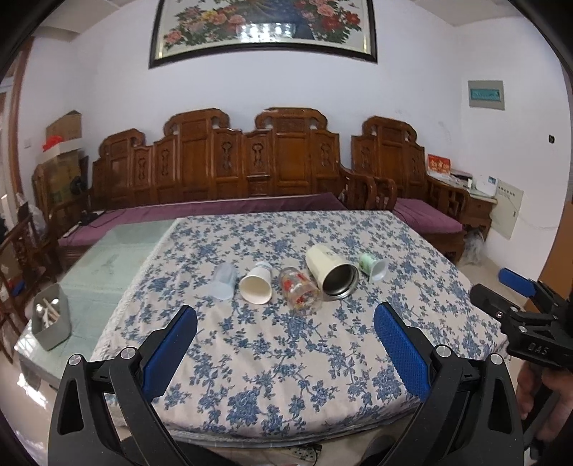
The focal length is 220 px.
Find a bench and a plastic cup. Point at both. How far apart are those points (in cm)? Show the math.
Bench: at (222, 172), depth: about 149.4 cm
Plastic cup: at (224, 280), depth: about 47.1 cm
Offset across the image: about 68.2 cm
Depth offset = 149.4 - 47.1 = 102.3 cm
Straight-line distance = sqrt(offset across the image^2 + depth offset^2) = sqrt(68.2^2 + 102.3^2) = 122.9 cm
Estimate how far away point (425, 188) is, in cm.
158.0
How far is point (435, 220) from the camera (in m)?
1.16
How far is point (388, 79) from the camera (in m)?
1.30
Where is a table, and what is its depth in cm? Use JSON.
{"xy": [287, 376], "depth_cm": 31.9}
